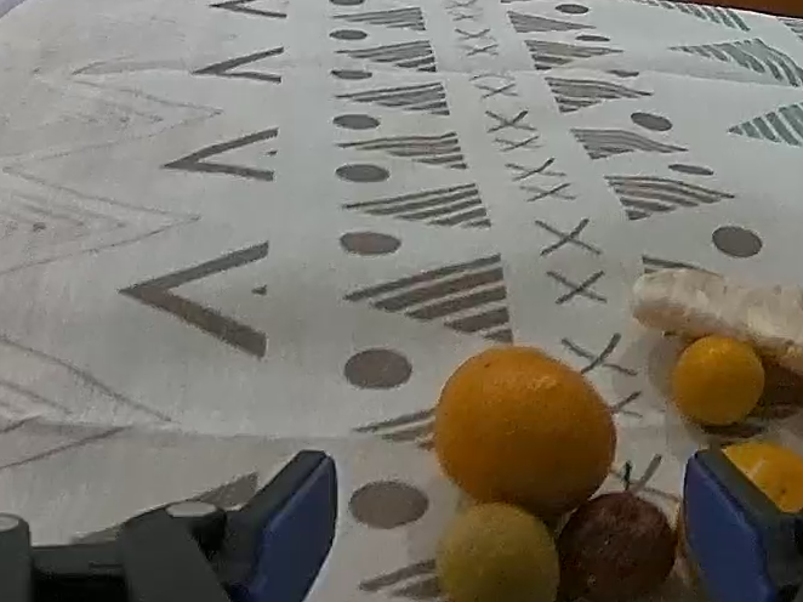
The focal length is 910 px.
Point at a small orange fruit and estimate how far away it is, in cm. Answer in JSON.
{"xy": [525, 432], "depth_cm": 18.8}
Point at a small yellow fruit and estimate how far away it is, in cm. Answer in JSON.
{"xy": [721, 373], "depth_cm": 23.3}
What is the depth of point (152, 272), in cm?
25.3
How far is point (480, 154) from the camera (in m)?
0.341
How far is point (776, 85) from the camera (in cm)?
43.7
